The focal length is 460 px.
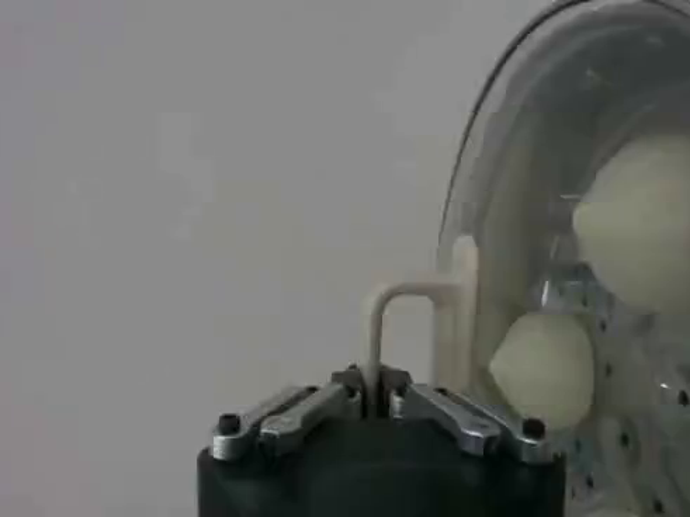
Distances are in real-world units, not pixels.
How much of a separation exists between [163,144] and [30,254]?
18.6 centimetres

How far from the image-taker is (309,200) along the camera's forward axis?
0.49m

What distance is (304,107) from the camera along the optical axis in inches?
18.87

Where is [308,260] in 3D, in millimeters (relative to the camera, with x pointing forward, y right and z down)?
(498, -39, 2)

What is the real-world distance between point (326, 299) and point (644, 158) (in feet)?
1.16

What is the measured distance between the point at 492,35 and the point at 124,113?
38.8 cm

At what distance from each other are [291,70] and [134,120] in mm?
170

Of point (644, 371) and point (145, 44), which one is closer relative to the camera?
point (644, 371)

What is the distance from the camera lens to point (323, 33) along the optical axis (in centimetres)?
47.1

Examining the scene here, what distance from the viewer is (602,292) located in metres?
0.26

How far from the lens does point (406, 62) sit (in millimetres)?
476

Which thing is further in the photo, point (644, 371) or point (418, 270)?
point (418, 270)

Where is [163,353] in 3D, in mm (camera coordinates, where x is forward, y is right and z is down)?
(506, -198, 104)

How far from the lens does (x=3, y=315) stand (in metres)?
0.49

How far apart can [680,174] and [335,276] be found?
0.35 metres

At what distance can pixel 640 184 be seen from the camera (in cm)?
19.0

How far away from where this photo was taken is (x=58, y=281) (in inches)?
19.42

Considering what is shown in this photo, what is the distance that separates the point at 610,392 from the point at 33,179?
54.7 cm

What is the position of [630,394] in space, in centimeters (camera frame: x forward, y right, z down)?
(23.6, 14.6, 7.0)

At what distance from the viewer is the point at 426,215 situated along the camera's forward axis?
49.7 centimetres
